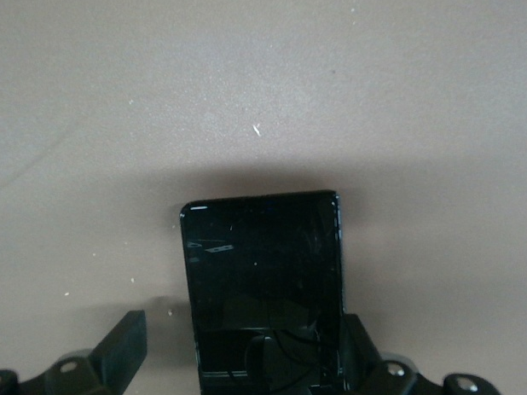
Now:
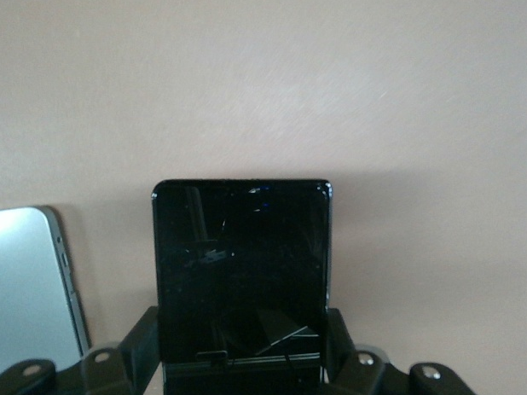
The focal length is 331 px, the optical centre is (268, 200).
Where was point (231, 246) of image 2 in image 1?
moved
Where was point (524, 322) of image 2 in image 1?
out of view
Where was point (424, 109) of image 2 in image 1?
out of view
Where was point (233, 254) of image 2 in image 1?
moved
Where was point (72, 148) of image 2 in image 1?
out of view
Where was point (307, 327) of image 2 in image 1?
moved
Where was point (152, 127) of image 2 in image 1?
out of view
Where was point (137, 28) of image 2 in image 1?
out of view
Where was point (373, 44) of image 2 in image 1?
out of view
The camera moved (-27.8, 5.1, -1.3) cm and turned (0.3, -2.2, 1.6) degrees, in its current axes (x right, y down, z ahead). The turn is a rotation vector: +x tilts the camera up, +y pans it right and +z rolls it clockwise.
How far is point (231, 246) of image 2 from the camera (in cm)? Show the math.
In image 1: it moved, so can't triangulate
Depth ~ 13.1 cm
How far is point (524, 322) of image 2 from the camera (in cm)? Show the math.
In image 1: out of view, so can't triangulate
Depth ~ 19.1 cm
